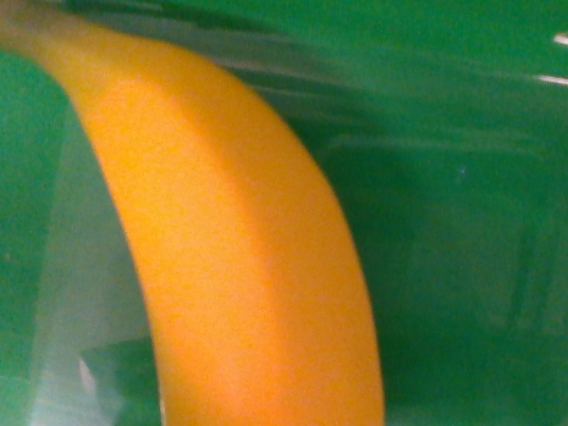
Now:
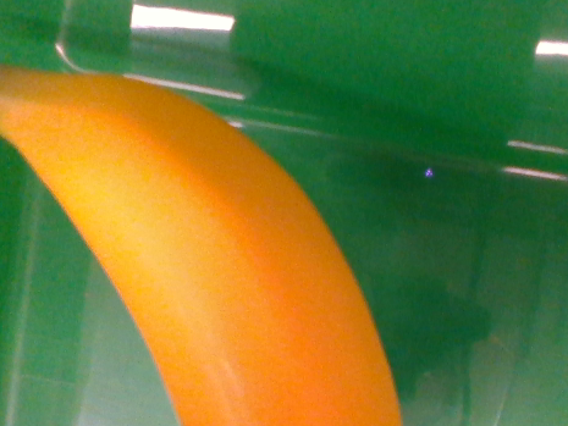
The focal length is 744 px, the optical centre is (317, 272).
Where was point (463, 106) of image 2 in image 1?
out of view
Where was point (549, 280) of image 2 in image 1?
out of view
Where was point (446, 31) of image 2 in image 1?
out of view
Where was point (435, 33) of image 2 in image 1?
out of view
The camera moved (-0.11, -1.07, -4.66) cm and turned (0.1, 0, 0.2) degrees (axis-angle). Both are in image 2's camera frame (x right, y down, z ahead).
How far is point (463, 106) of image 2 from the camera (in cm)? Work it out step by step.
Match in image 1: out of view, so can't triangulate
Estimated depth ≈ 19.0 cm
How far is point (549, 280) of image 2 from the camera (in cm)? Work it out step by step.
Match in image 1: out of view, so can't triangulate
Estimated depth ≈ 19.5 cm
